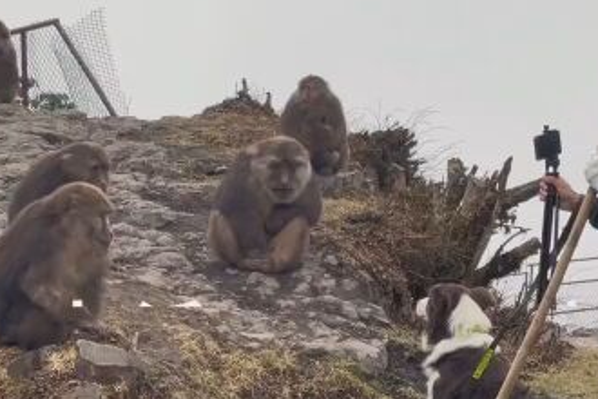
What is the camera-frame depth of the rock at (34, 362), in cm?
620.7
